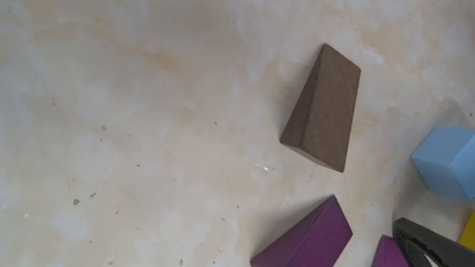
For a two-finger grasp, how wide is the brown block at [317, 131]? Give it in centimetres. -> ~3.1 centimeters
